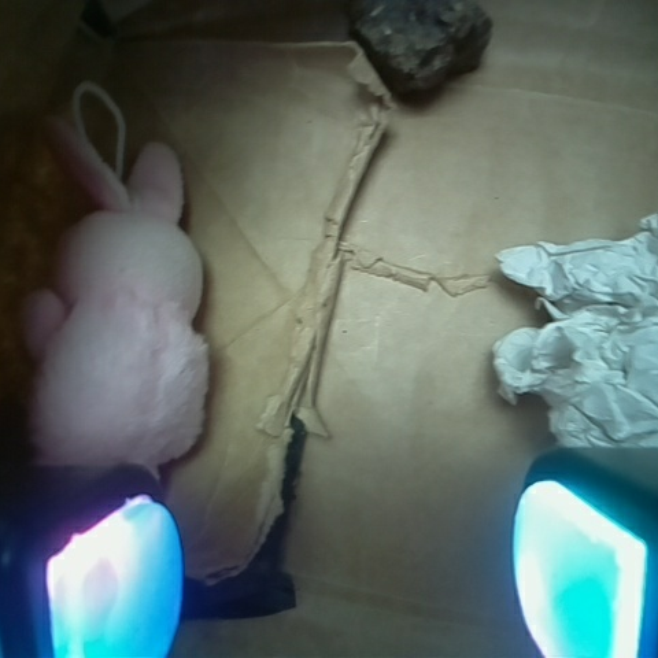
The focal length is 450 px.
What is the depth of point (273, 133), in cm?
13.2
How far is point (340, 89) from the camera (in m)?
0.13
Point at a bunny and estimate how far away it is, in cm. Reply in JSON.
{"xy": [122, 377], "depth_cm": 9.4}
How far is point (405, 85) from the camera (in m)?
0.12
